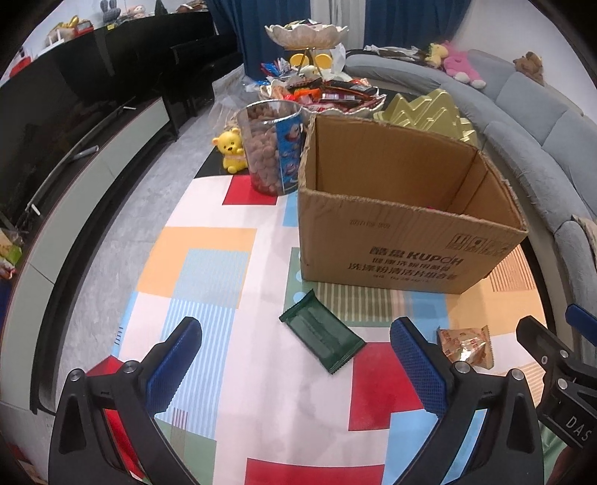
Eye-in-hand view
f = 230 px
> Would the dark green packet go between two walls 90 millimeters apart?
Yes.
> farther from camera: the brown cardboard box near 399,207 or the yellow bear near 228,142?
yellow bear
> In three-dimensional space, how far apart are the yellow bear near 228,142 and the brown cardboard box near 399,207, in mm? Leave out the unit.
350
